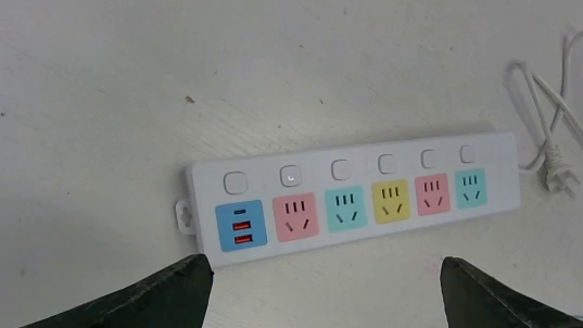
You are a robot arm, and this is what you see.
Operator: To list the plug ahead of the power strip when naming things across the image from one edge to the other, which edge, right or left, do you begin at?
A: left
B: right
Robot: B: right
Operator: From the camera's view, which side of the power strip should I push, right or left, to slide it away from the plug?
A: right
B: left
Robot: A: right
